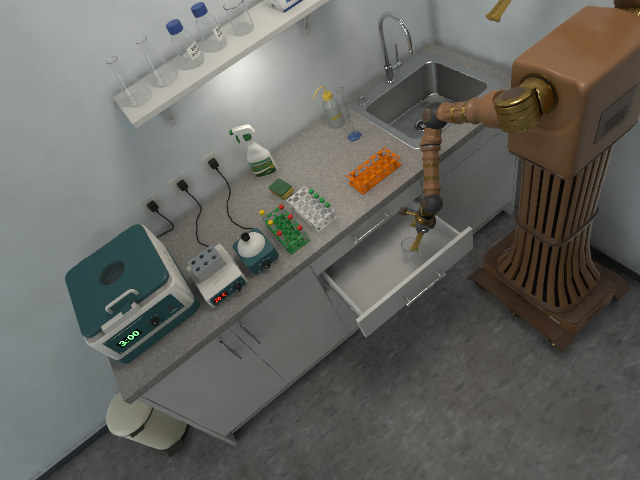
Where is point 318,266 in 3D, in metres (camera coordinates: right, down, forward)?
(-0.006, 0.107, 1.744)

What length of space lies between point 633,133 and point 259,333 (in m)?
1.638

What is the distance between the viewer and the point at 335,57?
1.927 m

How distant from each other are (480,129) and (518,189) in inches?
32.11

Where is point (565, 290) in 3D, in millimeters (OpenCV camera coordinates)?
(1077, 221, 1897)

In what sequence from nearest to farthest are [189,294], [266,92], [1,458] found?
[189,294]
[266,92]
[1,458]

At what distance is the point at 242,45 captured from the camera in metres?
1.443

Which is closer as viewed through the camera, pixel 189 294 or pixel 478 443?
pixel 189 294

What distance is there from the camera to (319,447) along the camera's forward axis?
2.084 metres

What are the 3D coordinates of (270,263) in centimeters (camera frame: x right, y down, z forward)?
(-18.6, 8.8, 162.7)

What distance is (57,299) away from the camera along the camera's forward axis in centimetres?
182.8

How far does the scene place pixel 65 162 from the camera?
1540 mm

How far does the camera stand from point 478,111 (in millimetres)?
1264

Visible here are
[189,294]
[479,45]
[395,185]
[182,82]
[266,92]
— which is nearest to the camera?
[182,82]

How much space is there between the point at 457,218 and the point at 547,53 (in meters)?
1.073

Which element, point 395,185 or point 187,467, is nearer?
point 395,185

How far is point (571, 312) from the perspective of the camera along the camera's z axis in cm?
190.8

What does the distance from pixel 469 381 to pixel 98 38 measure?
2.052 meters

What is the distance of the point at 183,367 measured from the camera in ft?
5.333

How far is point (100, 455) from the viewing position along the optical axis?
2395 millimetres

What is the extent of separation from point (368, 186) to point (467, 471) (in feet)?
4.227

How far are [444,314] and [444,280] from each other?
207 millimetres

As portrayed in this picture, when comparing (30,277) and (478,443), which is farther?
(478,443)
